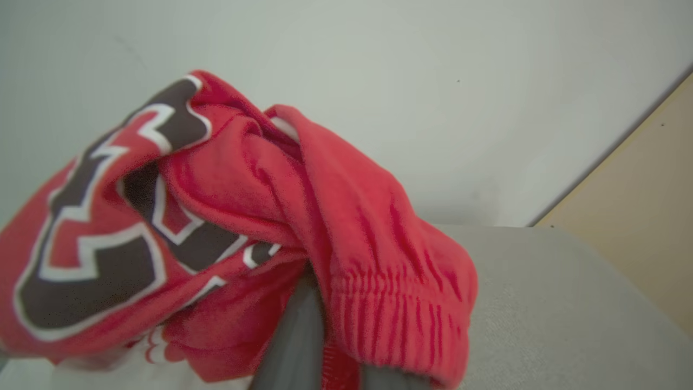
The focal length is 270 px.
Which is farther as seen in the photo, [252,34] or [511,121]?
[511,121]

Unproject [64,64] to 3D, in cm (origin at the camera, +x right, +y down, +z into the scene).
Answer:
(-34.6, -18.8, 30.7)

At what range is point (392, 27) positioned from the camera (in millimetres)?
384

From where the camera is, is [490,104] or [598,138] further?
[598,138]

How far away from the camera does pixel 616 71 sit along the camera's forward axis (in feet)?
1.802

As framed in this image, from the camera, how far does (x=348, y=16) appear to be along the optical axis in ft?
1.180

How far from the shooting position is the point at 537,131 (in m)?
0.616

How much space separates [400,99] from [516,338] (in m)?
0.398

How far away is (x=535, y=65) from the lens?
49.0cm

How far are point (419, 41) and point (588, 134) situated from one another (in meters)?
0.603

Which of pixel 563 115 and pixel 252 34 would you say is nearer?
pixel 252 34

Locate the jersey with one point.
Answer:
(243,216)

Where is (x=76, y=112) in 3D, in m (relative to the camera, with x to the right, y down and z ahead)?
(-0.365, -0.142, 0.346)

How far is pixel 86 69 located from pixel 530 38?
2.227 feet

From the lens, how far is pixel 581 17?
0.441m

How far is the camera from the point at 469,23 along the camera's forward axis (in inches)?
15.98

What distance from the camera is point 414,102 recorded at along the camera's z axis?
0.481 meters

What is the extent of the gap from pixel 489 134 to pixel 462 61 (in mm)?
201
